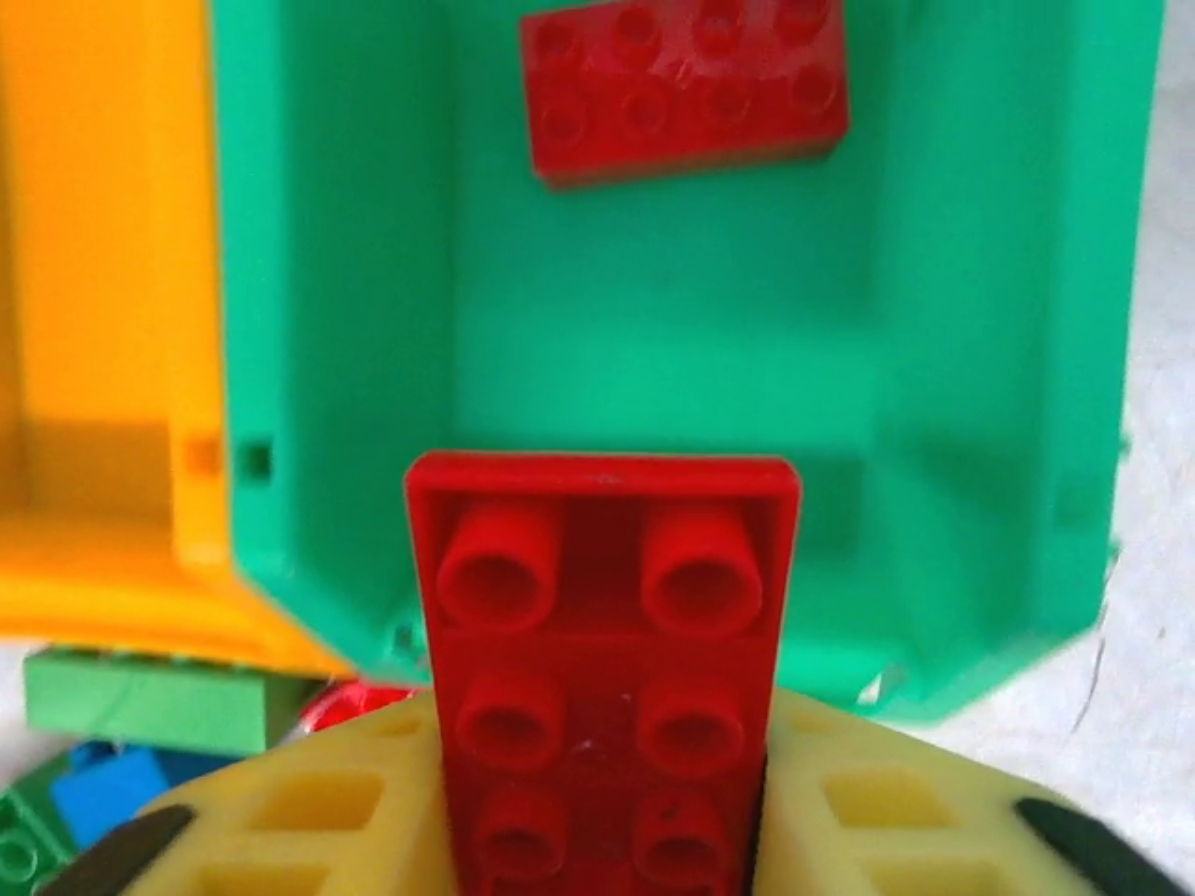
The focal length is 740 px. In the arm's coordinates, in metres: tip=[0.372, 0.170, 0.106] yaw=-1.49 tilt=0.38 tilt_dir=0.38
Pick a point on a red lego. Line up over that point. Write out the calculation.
Red lego: pixel (602, 637)
Going straight down, the gripper lands at: (600, 727)
Error right in the image ≈ 0.004 m
Error up in the image ≈ 0.022 m
Image right, in the arm's axes = (cos(yaw), sin(yaw)) = (cos(-1.49), sin(-1.49)) = (0.081, -0.997)
Image up, in the arm's axes = (-sin(yaw), cos(yaw)) = (0.997, 0.081)
Move = error right × image right + error up × image up = 0.004 × (0.081, -0.997) + 0.022 × (0.997, 0.081) = (0.022, -0.002) m
New position = tip + move = (0.372, 0.170) + (0.022, -0.002) = (0.394, 0.168) m
Length of the move = √(0.022² + (-0.002)²) = 0.022 m
Lined up to begin with (within 0.02 m)? 0.022 ≥ 0.02, so no
